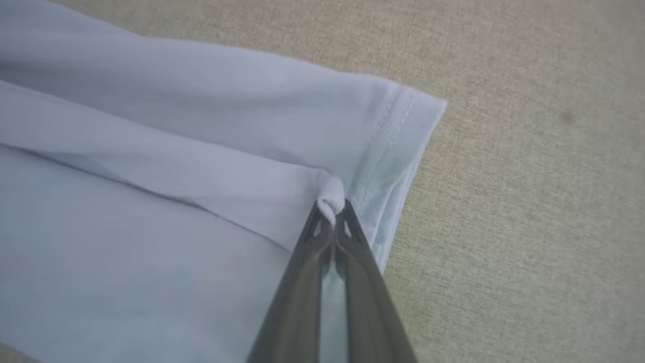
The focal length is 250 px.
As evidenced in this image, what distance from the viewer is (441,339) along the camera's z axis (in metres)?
0.11

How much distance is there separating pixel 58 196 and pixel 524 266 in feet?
0.74

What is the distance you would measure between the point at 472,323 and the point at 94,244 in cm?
18.0

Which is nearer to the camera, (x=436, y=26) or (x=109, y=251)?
(x=109, y=251)

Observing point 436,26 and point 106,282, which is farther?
point 436,26

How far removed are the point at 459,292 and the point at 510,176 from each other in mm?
63

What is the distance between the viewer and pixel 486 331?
0.371ft

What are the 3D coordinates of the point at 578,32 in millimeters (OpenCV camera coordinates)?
(156, -91, 143)

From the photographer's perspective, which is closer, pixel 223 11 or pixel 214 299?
pixel 214 299

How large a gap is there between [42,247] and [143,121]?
0.08 meters

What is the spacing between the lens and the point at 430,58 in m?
0.13

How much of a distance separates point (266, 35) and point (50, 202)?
13.4 cm

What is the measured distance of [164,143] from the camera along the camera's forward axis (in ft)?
0.39

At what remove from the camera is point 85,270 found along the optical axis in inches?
4.49

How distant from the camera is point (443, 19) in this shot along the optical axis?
137 mm

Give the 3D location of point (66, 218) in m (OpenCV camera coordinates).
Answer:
(-0.122, 0.018, 0.115)

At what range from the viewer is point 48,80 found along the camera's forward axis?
0.12 metres

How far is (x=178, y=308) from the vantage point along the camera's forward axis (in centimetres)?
11.1

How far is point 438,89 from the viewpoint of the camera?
0.13m

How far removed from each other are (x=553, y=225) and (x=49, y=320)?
0.800 ft

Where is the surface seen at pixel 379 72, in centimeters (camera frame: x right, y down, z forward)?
(3.0, -5.6, 12.9)
